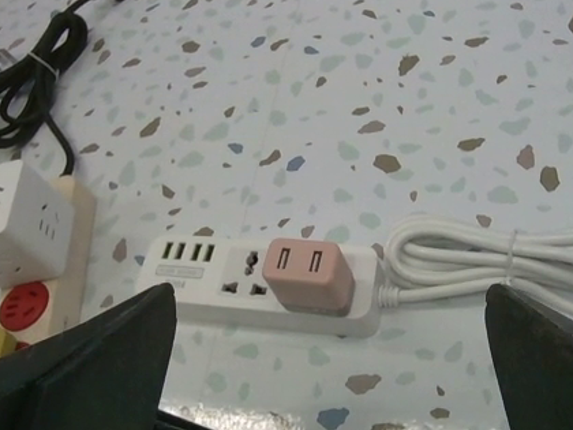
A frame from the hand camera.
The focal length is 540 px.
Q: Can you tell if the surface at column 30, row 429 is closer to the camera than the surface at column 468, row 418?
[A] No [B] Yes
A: [B]
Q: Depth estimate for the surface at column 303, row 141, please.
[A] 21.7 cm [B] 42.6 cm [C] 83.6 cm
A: [B]
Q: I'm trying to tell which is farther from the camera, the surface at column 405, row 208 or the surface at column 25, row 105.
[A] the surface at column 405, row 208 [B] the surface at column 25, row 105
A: [B]
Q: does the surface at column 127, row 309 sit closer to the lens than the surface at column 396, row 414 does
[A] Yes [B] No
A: [A]
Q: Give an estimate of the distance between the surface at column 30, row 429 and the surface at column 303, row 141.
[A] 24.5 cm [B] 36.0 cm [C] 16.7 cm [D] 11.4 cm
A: [B]
